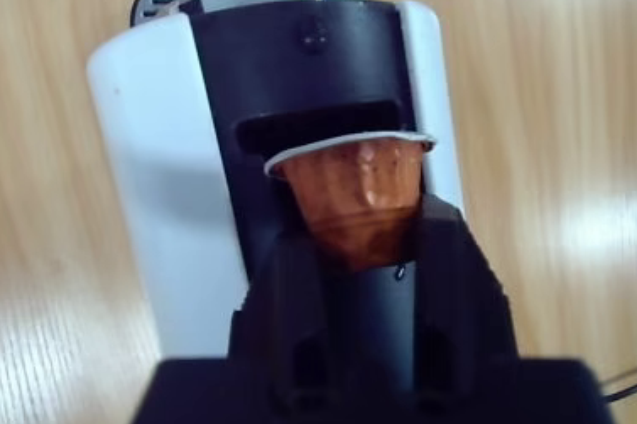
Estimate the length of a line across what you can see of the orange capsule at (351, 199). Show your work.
True size ~ 2.8 cm
Edge pixels: (348, 136), (356, 269)
Size in pixels = sqrt((356 - 348)**2 + (269 - 136)**2) = 133 px
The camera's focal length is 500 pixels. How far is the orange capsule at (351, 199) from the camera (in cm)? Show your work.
Distance = focal length * true size / size in pixels = 500 * 2.8 / 133 = 10.5 cm
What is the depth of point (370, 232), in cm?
10.6
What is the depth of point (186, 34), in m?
0.11
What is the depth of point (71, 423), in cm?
30.5
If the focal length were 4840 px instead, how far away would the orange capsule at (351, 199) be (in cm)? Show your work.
Distance = focal length * true size / size in pixels = 4840 * 2.8 / 133 = 101.9 cm
